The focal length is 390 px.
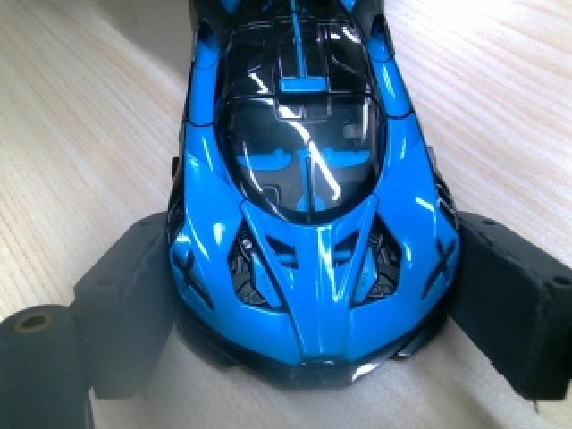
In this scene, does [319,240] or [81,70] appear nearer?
[319,240]

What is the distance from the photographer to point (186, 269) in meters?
0.074

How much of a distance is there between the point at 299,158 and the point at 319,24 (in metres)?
0.036

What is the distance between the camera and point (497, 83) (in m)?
0.146

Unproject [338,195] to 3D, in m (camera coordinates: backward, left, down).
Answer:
(-0.081, -0.011, -0.004)

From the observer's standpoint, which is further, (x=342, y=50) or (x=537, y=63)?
(x=537, y=63)

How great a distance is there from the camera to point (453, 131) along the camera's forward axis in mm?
134

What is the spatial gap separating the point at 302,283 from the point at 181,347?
4.3 cm

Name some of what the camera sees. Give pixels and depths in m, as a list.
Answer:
- blue toy car (313, 206): 0.080 m

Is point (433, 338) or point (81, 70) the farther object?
point (81, 70)

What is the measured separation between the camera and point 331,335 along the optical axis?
0.072 meters

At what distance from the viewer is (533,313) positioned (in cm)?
6.4

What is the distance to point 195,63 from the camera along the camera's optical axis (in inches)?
3.91

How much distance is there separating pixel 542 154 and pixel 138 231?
12.8 centimetres

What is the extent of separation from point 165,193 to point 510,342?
9.8cm

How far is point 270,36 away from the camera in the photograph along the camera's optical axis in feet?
0.299

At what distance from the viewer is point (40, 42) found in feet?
0.519

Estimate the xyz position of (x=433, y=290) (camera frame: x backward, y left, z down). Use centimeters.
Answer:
(-7.7, -2.9, 1.5)
